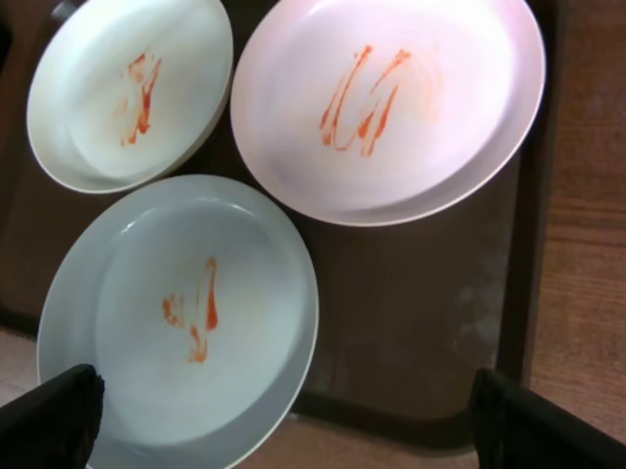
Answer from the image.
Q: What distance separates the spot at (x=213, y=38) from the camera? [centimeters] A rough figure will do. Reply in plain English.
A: In this image, the depth of the spot at (x=213, y=38) is roughly 32 cm.
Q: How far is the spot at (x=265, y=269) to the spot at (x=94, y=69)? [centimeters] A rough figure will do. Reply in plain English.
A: The distance of the spot at (x=265, y=269) from the spot at (x=94, y=69) is about 24 cm.
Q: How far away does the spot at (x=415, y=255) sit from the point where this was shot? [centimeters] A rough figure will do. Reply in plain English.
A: Looking through the camera, the spot at (x=415, y=255) is about 25 cm away.
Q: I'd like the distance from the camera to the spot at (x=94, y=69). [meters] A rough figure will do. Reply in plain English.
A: In camera coordinates, the spot at (x=94, y=69) has a depth of 0.35 m.
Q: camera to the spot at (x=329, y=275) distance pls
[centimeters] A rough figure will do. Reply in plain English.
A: From the viewpoint of this photo, the spot at (x=329, y=275) is 26 cm away.
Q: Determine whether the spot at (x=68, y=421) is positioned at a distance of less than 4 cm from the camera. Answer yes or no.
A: No
